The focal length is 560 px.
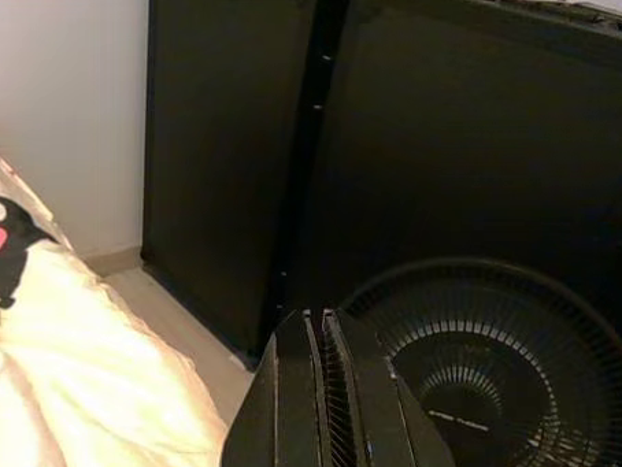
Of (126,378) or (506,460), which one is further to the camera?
(506,460)

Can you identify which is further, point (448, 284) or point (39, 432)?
point (448, 284)

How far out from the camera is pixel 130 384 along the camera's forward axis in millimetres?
469

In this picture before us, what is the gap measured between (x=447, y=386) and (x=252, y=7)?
649mm

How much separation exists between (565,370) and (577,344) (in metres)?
0.030

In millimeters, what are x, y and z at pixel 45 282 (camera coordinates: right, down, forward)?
(-266, 49, 536)

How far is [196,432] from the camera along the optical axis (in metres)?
0.468

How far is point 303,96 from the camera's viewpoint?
88.3 centimetres

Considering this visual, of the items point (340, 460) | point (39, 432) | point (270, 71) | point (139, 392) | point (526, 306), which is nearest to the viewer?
point (340, 460)

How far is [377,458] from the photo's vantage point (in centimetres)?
7.1

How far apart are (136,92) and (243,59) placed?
33.7cm

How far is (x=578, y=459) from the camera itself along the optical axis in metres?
0.579

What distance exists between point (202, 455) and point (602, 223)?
518mm

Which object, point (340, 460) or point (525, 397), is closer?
point (340, 460)

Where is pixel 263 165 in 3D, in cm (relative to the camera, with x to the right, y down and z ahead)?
(-8.3, -11.9, 97.3)

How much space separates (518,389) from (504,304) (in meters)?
0.093

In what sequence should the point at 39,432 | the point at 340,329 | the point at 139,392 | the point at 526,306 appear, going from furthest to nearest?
the point at 526,306 > the point at 139,392 > the point at 39,432 > the point at 340,329

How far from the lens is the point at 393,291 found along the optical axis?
592 millimetres

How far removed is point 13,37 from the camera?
0.945m

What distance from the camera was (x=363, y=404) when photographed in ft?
0.260

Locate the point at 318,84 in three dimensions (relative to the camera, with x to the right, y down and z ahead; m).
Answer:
(0.011, -0.232, 0.879)

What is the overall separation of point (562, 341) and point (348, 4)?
1.781 ft

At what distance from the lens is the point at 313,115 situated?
90.0cm
